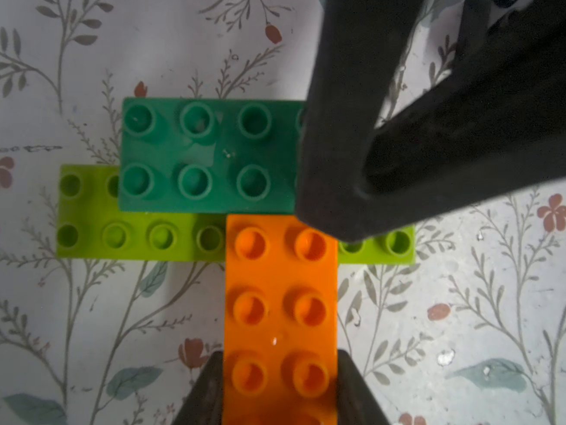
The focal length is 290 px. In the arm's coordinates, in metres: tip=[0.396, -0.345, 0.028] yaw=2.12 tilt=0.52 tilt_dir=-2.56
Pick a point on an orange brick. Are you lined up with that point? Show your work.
Orange brick: at (279, 303)
Going straight down, the gripper lands at: (284, 364)
Offset right in the image ≈ -0.002 m
Offset up in the image ≈ 0.024 m
Image right, in the arm's axes = (cos(yaw), sin(yaw)) = (cos(2.12), sin(2.12)) = (-0.522, 0.853)
Image up, in the arm's axes = (-sin(yaw), cos(yaw)) = (-0.853, -0.522)
Move = offset right × image right + offset up × image up = -0.002 × (-0.522, 0.853) + 0.024 × (-0.853, -0.522) = (-0.019, -0.014) m
Goal = tip + move = (0.396, -0.345) + (-0.019, -0.014) = (0.377, -0.359) m
Length of the move = √((-0.019)² + (-0.014)²) = 0.024 m
Lined up (within 0.02 m)? 0.024 ≥ 0.02, so no
